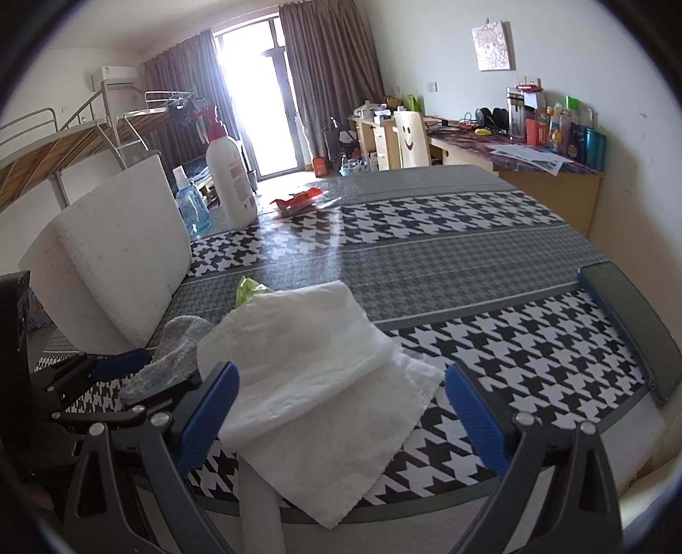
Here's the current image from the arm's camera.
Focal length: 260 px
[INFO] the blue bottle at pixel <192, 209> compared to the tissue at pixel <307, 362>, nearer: The tissue.
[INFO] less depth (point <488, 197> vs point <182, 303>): Point <182, 303>.
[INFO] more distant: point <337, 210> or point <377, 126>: Point <377, 126>.
